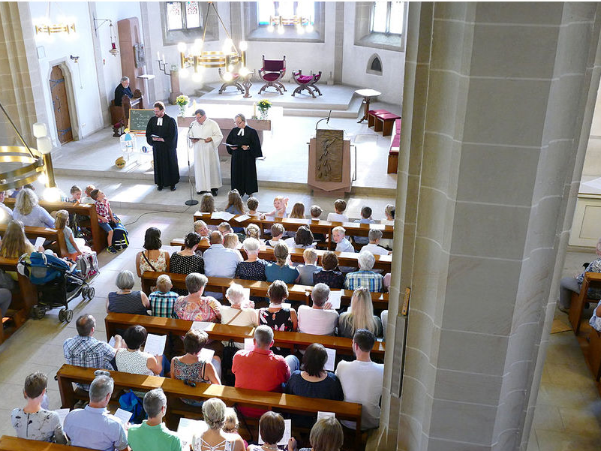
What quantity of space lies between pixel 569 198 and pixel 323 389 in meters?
2.37

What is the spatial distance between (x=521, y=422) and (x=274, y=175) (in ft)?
28.1

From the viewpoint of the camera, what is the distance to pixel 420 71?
323 centimetres

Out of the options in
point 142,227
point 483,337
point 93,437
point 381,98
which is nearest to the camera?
point 483,337

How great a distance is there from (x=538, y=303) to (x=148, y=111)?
33.3 ft

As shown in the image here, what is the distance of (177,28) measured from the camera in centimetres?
1768

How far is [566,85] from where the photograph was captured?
9.27 ft

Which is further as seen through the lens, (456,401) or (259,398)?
(259,398)

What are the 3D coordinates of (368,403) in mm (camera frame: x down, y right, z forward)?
(1365, 517, 4727)

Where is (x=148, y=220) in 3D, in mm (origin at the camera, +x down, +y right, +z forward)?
(-87, -2502, 10098)

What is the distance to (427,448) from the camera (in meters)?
3.63

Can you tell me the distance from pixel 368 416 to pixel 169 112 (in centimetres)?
1231

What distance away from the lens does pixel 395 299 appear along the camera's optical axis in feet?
12.4

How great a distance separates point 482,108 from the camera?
285cm

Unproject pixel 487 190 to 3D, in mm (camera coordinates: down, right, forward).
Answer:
(-169, 898, 2992)

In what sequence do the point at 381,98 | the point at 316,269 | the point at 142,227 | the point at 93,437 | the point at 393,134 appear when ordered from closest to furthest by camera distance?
1. the point at 93,437
2. the point at 316,269
3. the point at 142,227
4. the point at 393,134
5. the point at 381,98

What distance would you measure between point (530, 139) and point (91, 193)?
7.01m

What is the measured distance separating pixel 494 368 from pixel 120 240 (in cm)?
671

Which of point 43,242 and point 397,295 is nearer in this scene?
point 397,295

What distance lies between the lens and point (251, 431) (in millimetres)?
4974

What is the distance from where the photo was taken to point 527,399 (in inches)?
142

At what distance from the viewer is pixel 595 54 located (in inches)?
116

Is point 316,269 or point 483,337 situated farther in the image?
point 316,269
